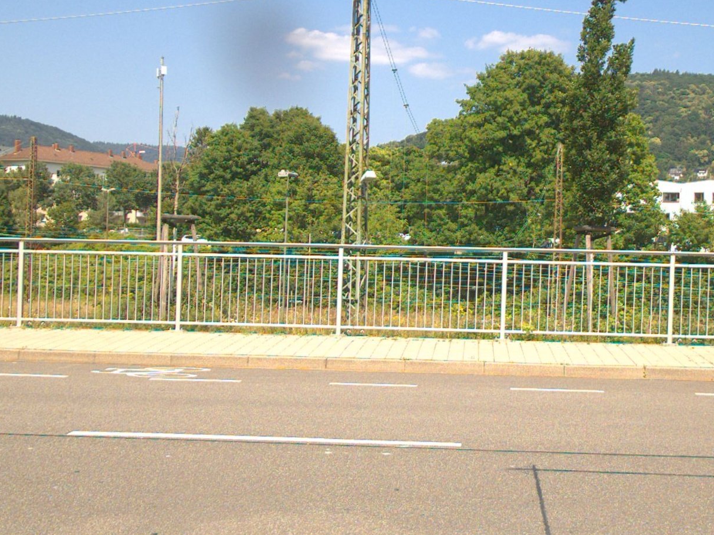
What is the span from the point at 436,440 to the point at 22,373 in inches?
237

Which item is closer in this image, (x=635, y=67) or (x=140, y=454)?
(x=140, y=454)

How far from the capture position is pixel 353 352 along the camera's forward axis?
1248 centimetres

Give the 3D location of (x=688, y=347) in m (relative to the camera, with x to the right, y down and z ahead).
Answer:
(4.68, 1.08, 13.10)

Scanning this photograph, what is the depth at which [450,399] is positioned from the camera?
9.39 meters

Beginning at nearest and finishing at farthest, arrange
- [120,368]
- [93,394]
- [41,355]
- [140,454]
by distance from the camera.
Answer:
[140,454] → [93,394] → [120,368] → [41,355]

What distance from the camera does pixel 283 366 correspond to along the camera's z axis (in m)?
12.2

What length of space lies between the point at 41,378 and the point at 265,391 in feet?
8.68

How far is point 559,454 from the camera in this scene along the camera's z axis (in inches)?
265

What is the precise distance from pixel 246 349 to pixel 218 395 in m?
3.07

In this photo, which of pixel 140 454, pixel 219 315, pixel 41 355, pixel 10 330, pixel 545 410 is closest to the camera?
pixel 140 454

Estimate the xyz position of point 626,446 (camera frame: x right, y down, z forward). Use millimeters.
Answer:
(2009, 1276, 6958)

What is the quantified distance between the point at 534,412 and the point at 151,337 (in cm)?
688

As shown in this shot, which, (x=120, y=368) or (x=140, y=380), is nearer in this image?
(x=140, y=380)

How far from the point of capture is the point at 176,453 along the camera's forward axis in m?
6.90

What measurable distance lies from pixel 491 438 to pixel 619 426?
1272 millimetres

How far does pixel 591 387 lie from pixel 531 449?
371 cm

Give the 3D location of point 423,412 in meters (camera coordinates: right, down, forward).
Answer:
(0.61, 1.25, 8.59)

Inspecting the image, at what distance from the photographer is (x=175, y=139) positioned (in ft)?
53.9

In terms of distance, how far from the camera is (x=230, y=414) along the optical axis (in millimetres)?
8388

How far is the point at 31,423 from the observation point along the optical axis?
26.0 ft

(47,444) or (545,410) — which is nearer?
(47,444)

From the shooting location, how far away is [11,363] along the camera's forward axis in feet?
39.9
